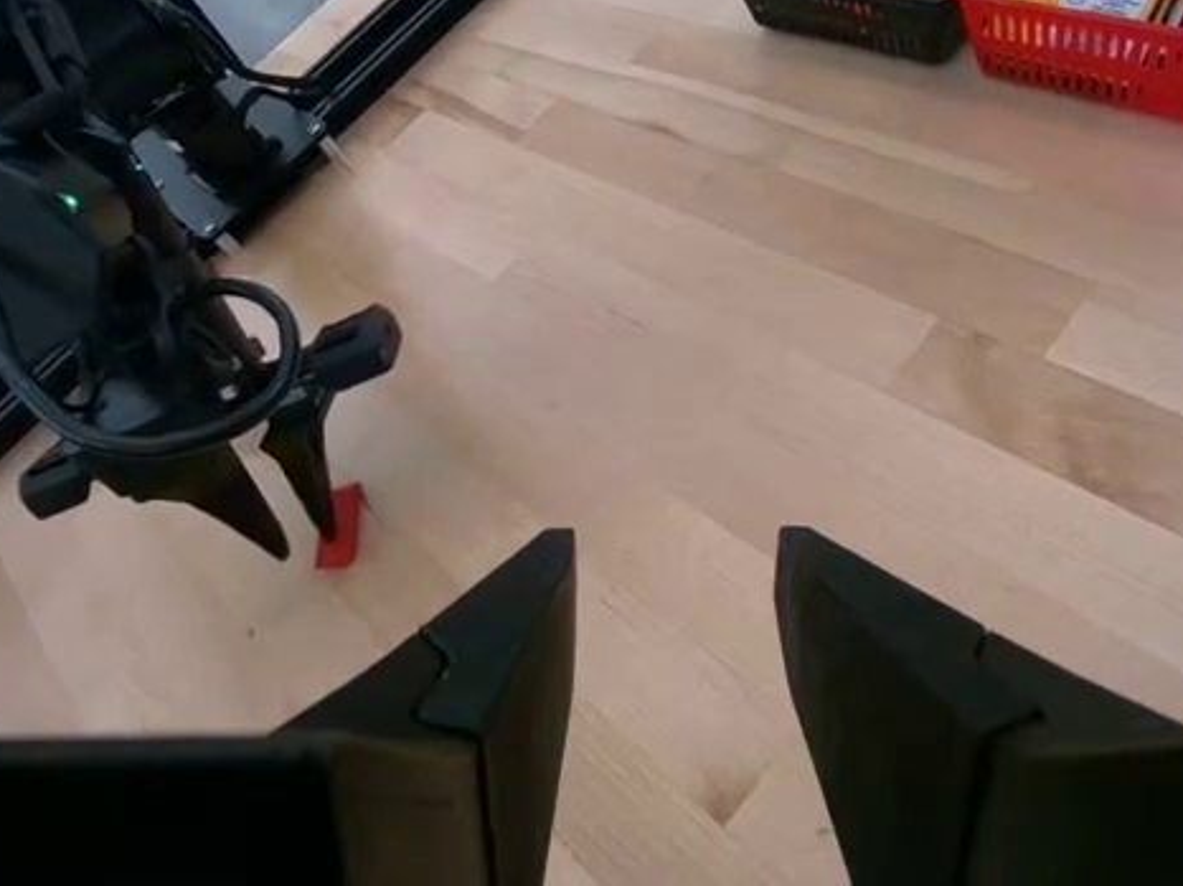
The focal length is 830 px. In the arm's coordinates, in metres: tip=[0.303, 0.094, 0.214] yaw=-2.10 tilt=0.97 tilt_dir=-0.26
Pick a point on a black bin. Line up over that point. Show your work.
Black bin: at (902, 24)
Spot straight below the gripper: (876, 800)
Error right in the picture ~ 0.082 m
Error up in the picture ~ 0.386 m
Picture right, in the arm's axes = (cos(yaw), sin(yaw)) = (cos(-2.10), sin(-2.10)) = (-0.505, -0.863)
Picture up, in the arm's axes = (-sin(yaw), cos(yaw)) = (0.863, -0.505)
Move = error right * picture right + error up * picture up = 0.082 * (-0.505, -0.863) + 0.386 * (0.863, -0.505) = (0.292, -0.266) m
Target = tip + move = (0.303, 0.094) + (0.292, -0.266) = (0.595, -0.172) m
Length of the move = sqrt(0.292**2 + (-0.266)**2) = 0.395 m
Already lined up (within 0.02 m)? 0.395 >= 0.02, so no
